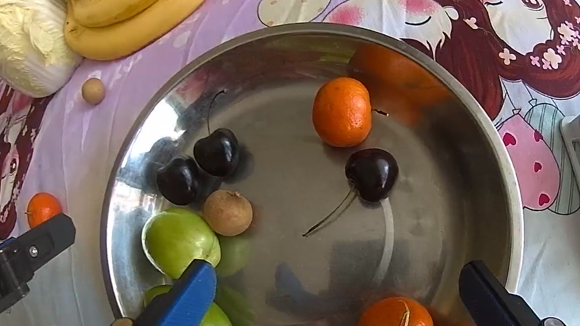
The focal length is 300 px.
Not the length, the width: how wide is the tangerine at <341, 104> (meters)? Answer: 0.03
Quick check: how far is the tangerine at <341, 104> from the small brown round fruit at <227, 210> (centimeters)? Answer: 8
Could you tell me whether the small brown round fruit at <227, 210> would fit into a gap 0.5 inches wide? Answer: No
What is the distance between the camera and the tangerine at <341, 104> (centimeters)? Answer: 15
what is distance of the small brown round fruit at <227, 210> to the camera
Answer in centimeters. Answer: 15
